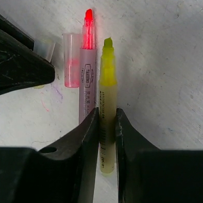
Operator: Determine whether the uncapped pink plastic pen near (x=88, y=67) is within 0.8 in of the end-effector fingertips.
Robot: No.
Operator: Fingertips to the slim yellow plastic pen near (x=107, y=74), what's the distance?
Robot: Approx. 4.4 cm.
